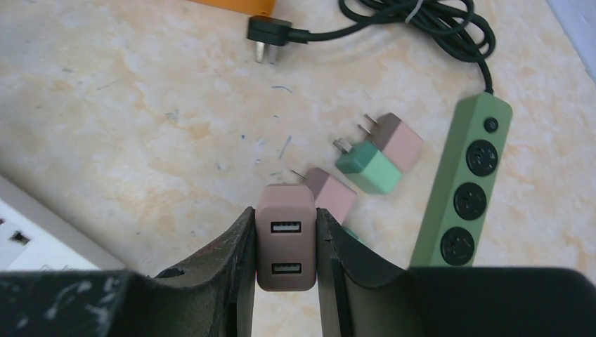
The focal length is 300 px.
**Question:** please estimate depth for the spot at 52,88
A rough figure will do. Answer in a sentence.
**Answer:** Its depth is about 24cm.

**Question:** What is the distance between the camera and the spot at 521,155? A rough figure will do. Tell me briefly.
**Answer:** Estimated at 34cm.

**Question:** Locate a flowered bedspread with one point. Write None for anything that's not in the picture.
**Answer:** None

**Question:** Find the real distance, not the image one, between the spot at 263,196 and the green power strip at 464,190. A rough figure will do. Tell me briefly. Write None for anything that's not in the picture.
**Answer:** Roughly 23cm.

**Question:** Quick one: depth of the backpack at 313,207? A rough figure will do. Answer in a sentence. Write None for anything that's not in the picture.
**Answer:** None

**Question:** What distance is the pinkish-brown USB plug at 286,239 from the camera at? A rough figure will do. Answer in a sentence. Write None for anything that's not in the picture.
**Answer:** The camera is 12cm from the pinkish-brown USB plug at 286,239.

